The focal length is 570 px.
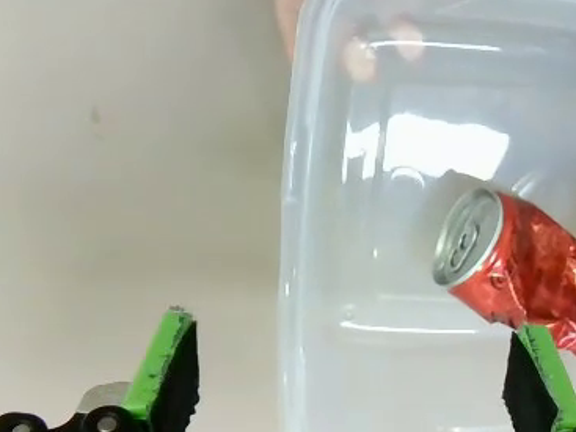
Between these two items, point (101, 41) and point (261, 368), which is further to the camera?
point (261, 368)

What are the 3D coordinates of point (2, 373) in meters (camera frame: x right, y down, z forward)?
(-0.225, 0.124, 0.399)

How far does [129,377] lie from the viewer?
39.7 cm

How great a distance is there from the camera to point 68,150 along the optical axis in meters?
0.36

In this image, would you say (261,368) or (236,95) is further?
(261,368)

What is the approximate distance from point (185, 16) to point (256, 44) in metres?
0.05

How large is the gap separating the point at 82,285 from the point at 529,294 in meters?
0.29

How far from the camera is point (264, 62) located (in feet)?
1.13

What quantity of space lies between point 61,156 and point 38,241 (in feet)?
0.21

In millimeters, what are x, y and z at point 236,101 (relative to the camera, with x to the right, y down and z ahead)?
(-33, -71, 350)

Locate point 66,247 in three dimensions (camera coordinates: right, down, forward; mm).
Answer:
(-153, 22, 373)

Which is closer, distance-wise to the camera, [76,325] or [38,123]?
[38,123]

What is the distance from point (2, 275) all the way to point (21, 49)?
0.527ft

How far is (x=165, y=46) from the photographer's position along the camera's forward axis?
1.121 feet

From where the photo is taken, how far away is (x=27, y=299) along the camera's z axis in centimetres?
38.3

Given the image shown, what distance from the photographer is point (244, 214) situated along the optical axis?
14.49 inches

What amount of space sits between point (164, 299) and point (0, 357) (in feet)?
0.49

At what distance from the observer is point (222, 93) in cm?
34.9

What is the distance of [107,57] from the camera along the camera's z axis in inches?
13.51

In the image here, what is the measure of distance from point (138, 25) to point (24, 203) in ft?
0.47

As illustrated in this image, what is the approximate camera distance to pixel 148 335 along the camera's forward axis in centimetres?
38.9
